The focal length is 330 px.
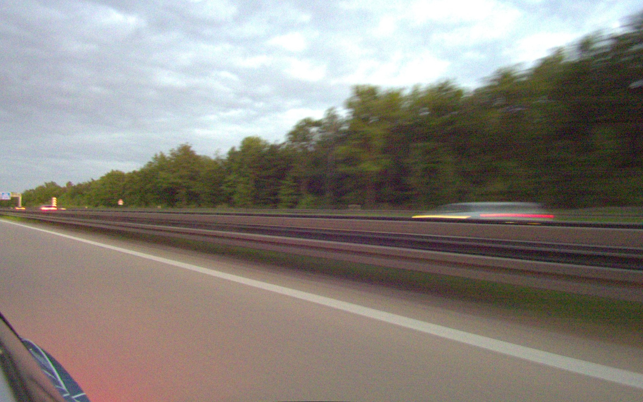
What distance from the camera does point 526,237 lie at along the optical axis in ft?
13.8

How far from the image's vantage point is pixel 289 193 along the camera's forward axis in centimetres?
6177

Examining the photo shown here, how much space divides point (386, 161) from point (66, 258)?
145ft

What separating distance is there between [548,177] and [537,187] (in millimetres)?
1423

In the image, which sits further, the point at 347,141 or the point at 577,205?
the point at 347,141

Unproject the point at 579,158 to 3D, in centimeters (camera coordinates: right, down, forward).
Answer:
(2370, -363, 3017)

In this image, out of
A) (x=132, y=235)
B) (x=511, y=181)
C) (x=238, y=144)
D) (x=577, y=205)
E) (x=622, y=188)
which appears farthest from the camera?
(x=238, y=144)

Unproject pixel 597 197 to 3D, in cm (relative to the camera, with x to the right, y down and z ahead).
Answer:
(2496, -23, 2967)

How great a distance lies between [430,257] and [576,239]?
5478 mm

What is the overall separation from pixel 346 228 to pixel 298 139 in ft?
180

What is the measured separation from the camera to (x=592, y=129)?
32214mm

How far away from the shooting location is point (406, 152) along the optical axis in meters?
49.7

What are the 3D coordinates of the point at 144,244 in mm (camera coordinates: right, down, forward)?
(-6499, 1626, 12637)

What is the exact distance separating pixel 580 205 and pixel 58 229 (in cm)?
4305

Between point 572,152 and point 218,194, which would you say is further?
point 218,194

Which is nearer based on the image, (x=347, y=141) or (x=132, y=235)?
(x=132, y=235)

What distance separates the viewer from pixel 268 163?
65533mm

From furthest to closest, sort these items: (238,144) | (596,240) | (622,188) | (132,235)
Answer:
(238,144) → (622,188) → (132,235) → (596,240)

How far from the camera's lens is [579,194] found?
30657 millimetres

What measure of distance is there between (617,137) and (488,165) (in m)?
10.9

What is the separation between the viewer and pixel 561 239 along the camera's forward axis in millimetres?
3946

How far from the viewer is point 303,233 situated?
957cm

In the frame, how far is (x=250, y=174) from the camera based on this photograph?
6795 centimetres
